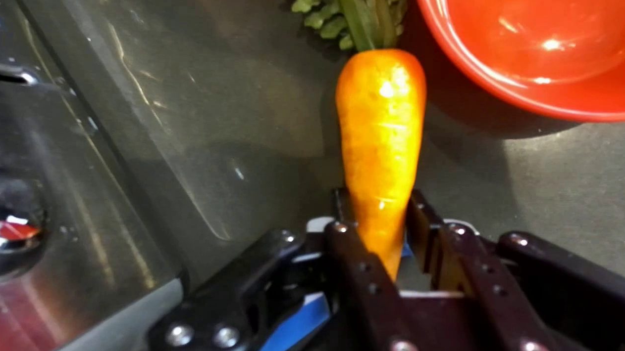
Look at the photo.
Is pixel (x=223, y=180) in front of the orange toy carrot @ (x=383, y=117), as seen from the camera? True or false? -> false
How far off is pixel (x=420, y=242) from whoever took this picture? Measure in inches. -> 6 in.
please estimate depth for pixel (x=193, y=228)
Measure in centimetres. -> Looks like 22 cm.
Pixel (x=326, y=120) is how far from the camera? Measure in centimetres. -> Around 20 cm.
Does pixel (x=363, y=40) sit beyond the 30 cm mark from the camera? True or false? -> false
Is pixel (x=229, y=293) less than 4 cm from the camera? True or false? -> false
